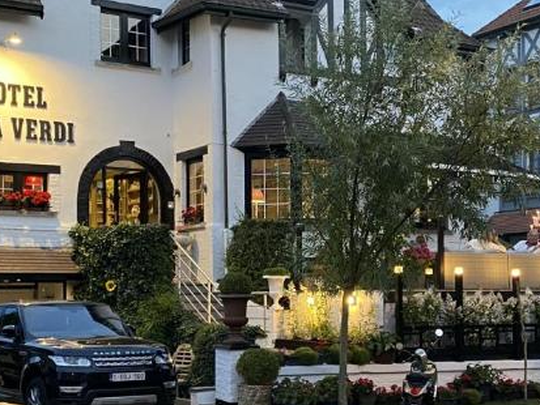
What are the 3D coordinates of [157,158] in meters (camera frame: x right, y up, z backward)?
(-2.69, 1.04, -24.96)

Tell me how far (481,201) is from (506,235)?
2149 centimetres

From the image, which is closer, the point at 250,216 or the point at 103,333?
the point at 103,333

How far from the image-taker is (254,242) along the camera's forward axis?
2245cm

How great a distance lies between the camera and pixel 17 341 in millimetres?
15038

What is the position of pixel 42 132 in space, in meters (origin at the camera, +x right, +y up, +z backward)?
(-5.11, 1.56, -23.49)

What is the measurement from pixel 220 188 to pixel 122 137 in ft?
9.22

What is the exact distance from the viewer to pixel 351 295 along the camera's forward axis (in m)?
15.0

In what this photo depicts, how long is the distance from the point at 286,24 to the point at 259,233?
5.23 metres

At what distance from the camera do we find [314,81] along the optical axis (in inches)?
548

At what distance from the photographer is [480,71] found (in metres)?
14.2

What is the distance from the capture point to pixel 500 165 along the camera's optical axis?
1419 centimetres

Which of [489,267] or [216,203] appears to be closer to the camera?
[489,267]

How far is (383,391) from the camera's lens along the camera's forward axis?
50.9 feet

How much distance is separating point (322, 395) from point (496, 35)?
25707 millimetres

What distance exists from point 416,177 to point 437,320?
4469 mm

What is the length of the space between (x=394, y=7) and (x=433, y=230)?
596cm

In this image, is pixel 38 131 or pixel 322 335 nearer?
pixel 322 335

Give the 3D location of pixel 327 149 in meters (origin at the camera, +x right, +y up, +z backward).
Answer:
(0.76, 0.69, -13.75)

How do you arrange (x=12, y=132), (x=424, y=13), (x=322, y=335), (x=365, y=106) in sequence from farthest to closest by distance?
(x=424, y=13)
(x=12, y=132)
(x=322, y=335)
(x=365, y=106)

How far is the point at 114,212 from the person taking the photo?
81.8 ft

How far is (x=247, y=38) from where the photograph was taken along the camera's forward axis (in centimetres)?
2435

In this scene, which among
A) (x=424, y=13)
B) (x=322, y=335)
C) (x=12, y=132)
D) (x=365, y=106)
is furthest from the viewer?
(x=424, y=13)
